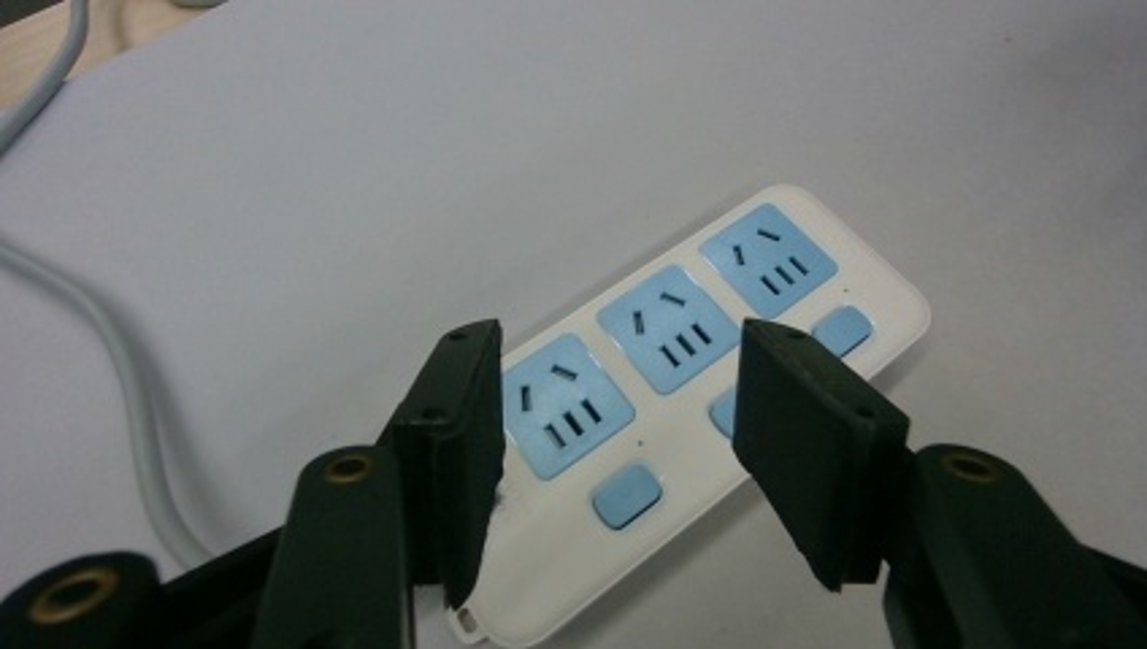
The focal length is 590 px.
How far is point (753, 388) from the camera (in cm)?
9.7
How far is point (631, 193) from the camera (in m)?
0.245
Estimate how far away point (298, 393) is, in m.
0.206
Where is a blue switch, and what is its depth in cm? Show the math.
Pixel: (626, 493)
Endpoints: (598, 516), (652, 475)
Size in the image = √((652 − 598)² + (516 − 475)²) = 68 px
Physical size ≈ 1.9 cm
Depth = focal length × physical size / size in the image = 590 × 1.9 / 68 = 16.5 cm
